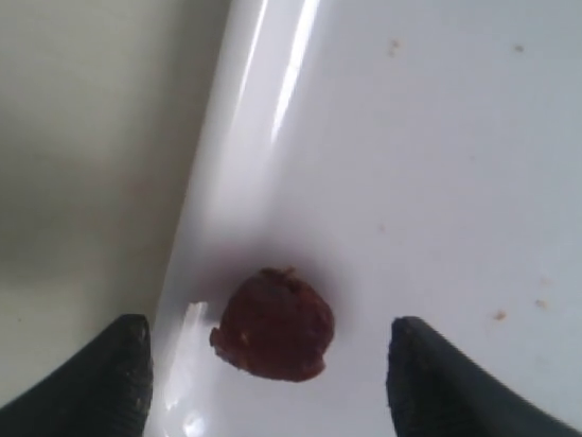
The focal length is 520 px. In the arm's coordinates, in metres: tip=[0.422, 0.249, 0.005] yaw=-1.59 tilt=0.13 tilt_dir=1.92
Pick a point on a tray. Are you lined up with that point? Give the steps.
Tray: at (404, 146)
Where the gripper would land: (267, 343)
Gap right in the picture ≈ 0.029 m
Gap up in the picture ≈ 0.042 m
Picture right, in the arm's axes = (cos(yaw), sin(yaw)) = (cos(-1.59), sin(-1.59)) = (-0.019, -1.000)
Picture up, in the arm's axes = (-sin(yaw), cos(yaw)) = (1.000, -0.019)
Move = gap right × picture right + gap up × picture up = 0.029 × (-0.019, -1.000) + 0.042 × (1.000, -0.019) = (0.041, -0.030) m
New position = tip + move = (0.422, 0.249) + (0.041, -0.030) = (0.463, 0.219) m
Distance to move = √(0.041² + (-0.030)²) = 0.051 m
Lined up (within 0.02 m)? 0.051 ≥ 0.02, so no
